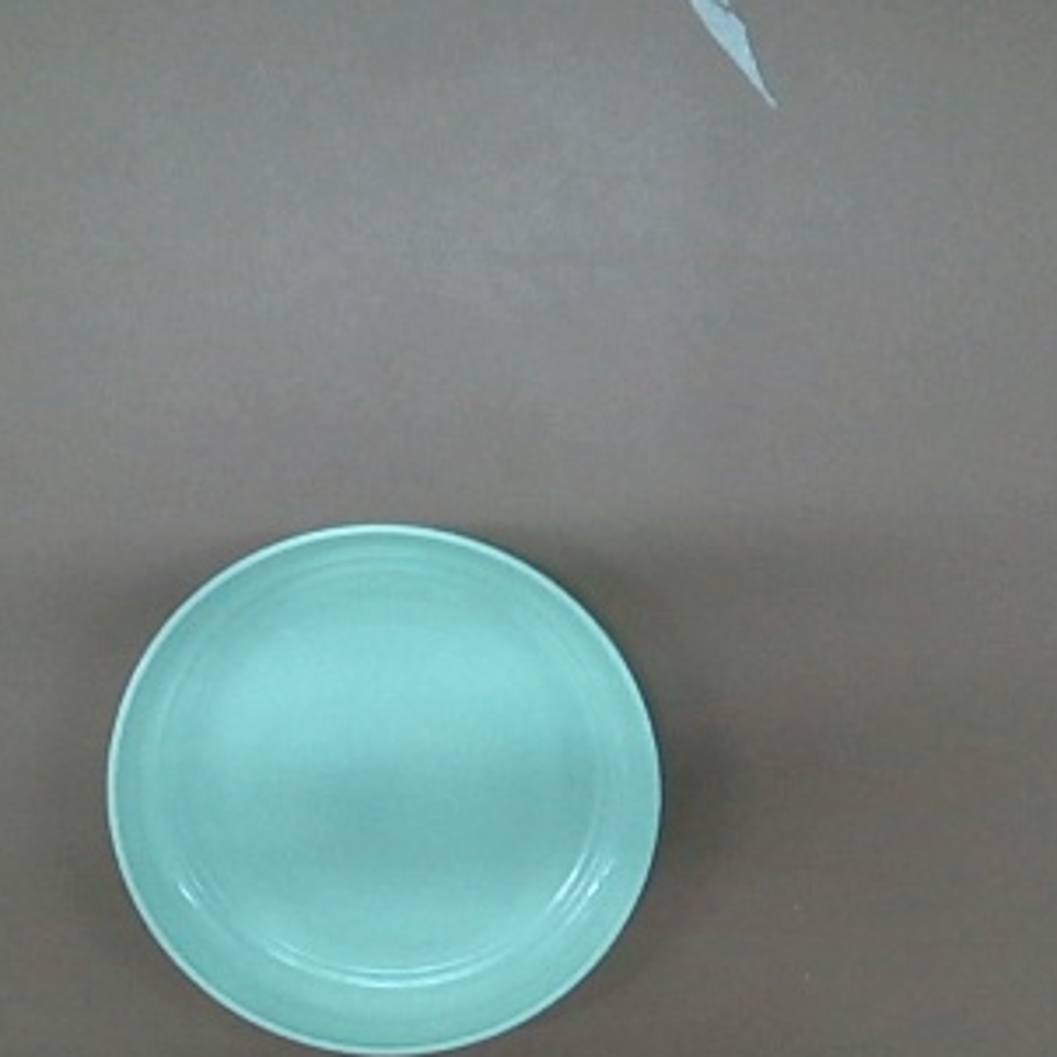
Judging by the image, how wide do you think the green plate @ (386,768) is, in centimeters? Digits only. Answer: 19.7
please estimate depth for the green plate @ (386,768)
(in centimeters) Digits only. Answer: 50.5
